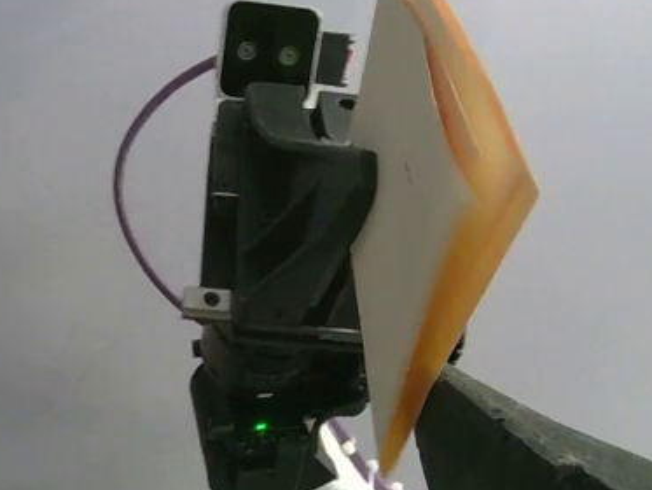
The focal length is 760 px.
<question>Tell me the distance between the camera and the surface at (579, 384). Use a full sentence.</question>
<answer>The depth of the surface at (579, 384) is 33.5 in.</answer>
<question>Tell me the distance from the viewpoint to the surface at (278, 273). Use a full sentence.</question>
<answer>Along the camera's viewing axis, the surface at (278, 273) is 9.2 in out.</answer>
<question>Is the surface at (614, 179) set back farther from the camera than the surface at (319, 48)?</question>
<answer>Yes</answer>
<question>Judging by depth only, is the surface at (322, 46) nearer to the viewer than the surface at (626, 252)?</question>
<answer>Yes</answer>
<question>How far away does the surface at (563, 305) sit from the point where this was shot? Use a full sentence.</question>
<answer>The range from the camera to the surface at (563, 305) is 32.8 in.</answer>
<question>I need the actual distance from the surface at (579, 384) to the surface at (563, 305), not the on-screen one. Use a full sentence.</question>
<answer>Between the surface at (579, 384) and the surface at (563, 305), the distance is 3.6 in.</answer>
